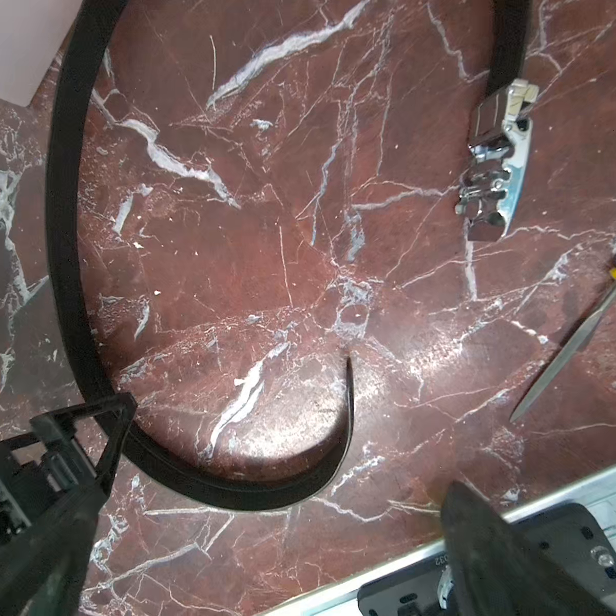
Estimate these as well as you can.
1. Can you see if the yellow-and-black screwdriver located at x=614, y=288 is left of the fingertips?
a: Yes
b: No
b
2. Compute the distance along the gripper's forward axis from the finger tips to the yellow-and-black screwdriver located at x=614, y=288.
a: 16 centimeters
b: 5 centimeters
c: 9 centimeters
d: 3 centimeters
a
